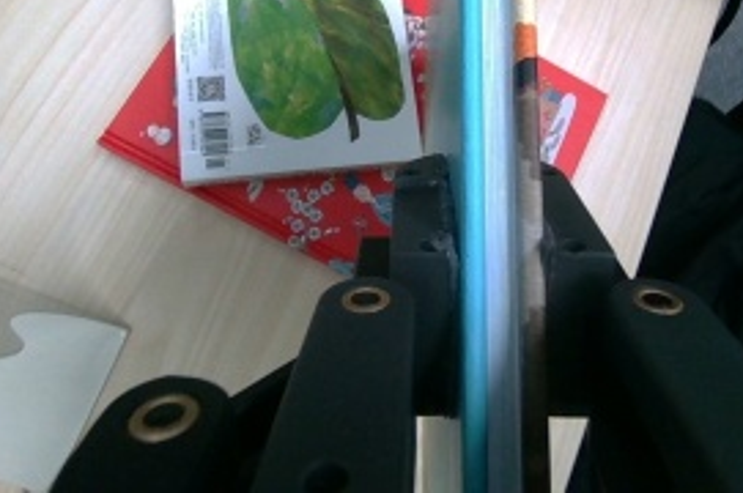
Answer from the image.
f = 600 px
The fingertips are 23.6 cm off the work surface.
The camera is 34.5 cm above the work surface.
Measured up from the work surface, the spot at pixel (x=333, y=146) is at 2.6 cm.
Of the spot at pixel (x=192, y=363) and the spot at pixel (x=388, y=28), the spot at pixel (x=192, y=363) is lower.
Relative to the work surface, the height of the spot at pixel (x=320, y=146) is 2.6 cm.
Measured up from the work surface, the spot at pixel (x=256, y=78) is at 2.6 cm.
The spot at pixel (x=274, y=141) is 2.6 cm above the work surface.
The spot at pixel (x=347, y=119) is 2.6 cm above the work surface.
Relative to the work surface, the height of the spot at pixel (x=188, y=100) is 2.6 cm.
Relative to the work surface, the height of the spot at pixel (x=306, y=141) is 2.6 cm.
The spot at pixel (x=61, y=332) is 0.0 cm above the work surface.
